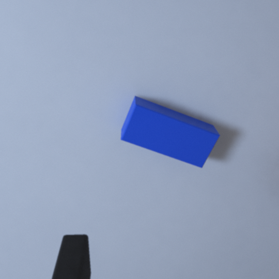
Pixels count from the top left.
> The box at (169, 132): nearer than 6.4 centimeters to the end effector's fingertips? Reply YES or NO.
NO.
